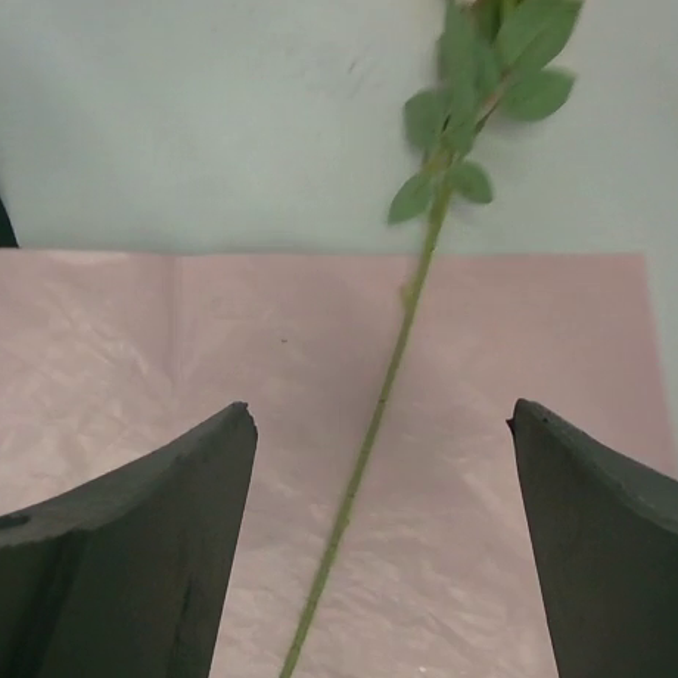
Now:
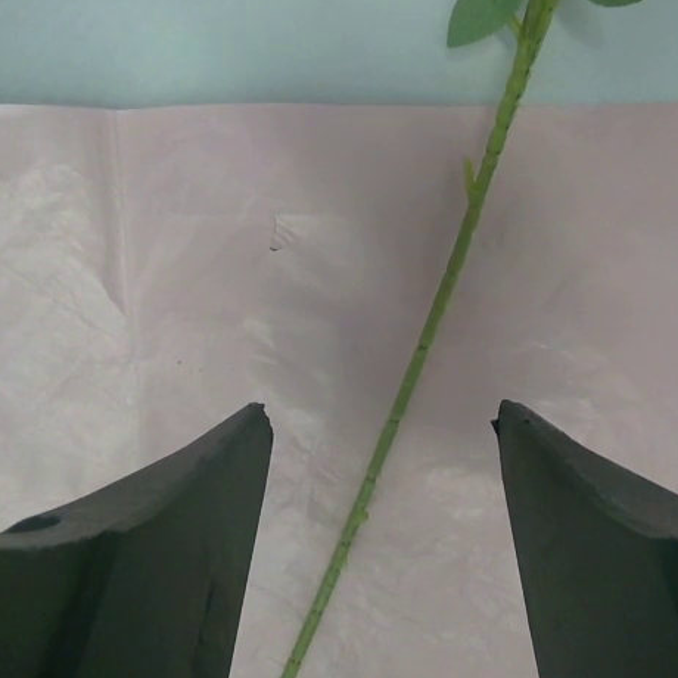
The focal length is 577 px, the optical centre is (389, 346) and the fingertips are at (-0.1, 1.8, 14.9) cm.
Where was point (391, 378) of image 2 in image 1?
[361, 424]
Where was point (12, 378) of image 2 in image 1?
[91, 433]
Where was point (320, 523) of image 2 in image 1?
[313, 534]
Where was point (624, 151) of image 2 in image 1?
[499, 281]
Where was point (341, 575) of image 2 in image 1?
[330, 573]
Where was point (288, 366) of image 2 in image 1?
[289, 417]
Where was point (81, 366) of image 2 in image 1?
[140, 425]
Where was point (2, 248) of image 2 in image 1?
[98, 341]
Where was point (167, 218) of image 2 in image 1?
[212, 322]
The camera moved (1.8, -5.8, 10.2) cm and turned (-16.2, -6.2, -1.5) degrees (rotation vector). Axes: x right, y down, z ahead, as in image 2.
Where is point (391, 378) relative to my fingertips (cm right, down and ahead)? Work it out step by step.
Match in image 1: (361, 424)
Lens distortion: small
With the camera's turn undone = (361, 424) rotated by (16.2, 6.2, 1.5) degrees = (424, 260)
Shift in y = 260 − 378 = -118 px
Pixels from centre = 260 − 346 = -86 px
Depth = (focal length × move down − pixels from centre × move ahead) / shift = (577 × (-5.8) − (-86) × 10.2) / (-118) = (-3346.6 − (-877.2)) / (-118) = -2469.4 / (-118) = 20.9 cm
Right of the camera = (x − centre x) × depth / focal length = (391 − 389) × 20.9 / 577 = 0.1 cm
Down from the camera = (y − centre y) × depth / focal length = (378 − 346) × 20.9 / 577 = 1.2 cm
Offset = (right, down, depth) − fingertips = (0.1, 1.2, 20.9) − (-0.1, 1.8, 14.9) = (0.2, -0.6, 6.0) cm
Between the fingers? no
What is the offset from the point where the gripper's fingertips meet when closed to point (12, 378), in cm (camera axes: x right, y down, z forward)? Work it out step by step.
Match in image 1: (91, 433)
Lens distortion: small
With the camera's turn undone = (91, 433) rotated by (16.2, 6.2, 1.5) degrees = (167, 262)
Shift in x = 167 − 12 = 155 px
Pixels from centre = 167 − 389 = -222 px
Depth = (focal length × move right − pixels from centre × move ahead) / shift = (577 × 1.8 − (-222) × 10.2) / 155 = (1038.6 − (-2264.4)) / 155 = 3303 / 155 = 21.3 cm
Right of the camera ≈ -14.1 cm
Down from the camera ≈ 1.2 cm
Offset = (right, down, depth) − fingertips = (-14.1, 1.2, 21.3) − (-0.1, 1.8, 14.9) = (-14.0, -0.6, 6.4) cm
Between the fingers? no
